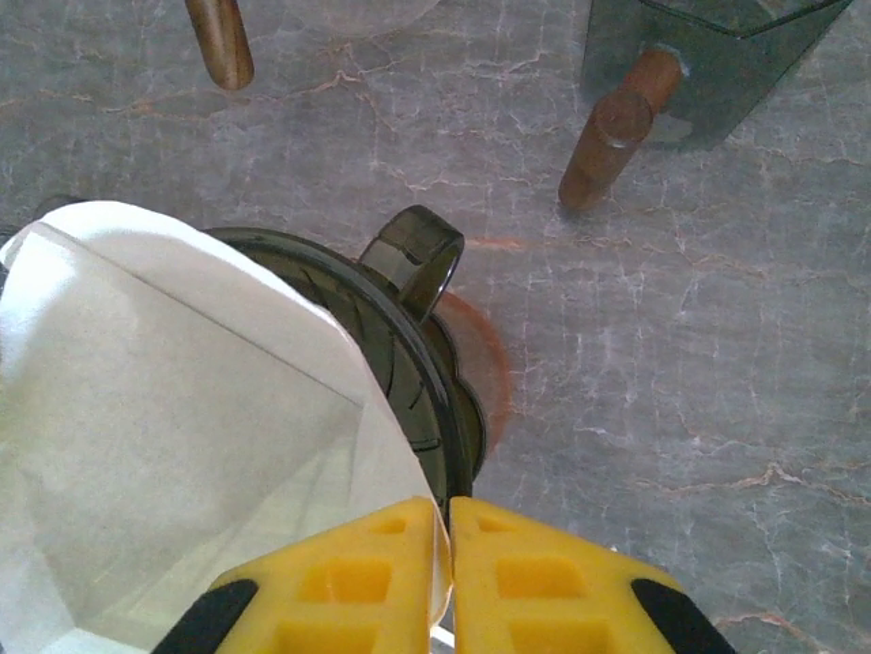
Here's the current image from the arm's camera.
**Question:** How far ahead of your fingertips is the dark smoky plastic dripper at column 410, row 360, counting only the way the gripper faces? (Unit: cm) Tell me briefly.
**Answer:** About 3cm along the axis.

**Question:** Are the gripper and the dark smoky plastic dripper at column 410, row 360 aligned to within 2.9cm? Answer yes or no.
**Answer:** yes

